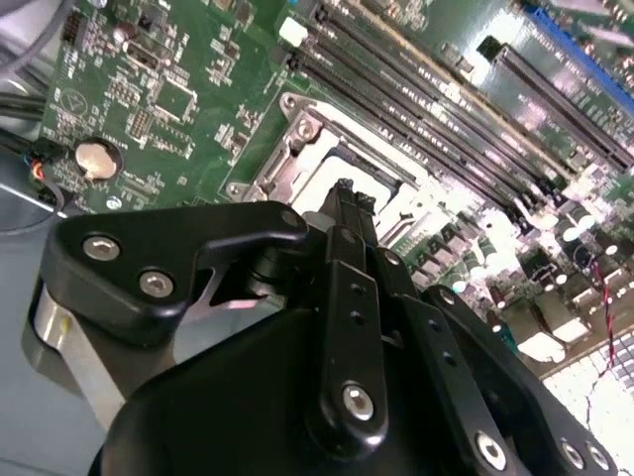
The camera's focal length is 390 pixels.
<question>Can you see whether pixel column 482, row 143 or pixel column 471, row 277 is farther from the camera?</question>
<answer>pixel column 471, row 277</answer>
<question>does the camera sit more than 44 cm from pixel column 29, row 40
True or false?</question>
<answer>false</answer>
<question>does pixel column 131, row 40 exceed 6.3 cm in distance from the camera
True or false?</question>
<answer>true</answer>
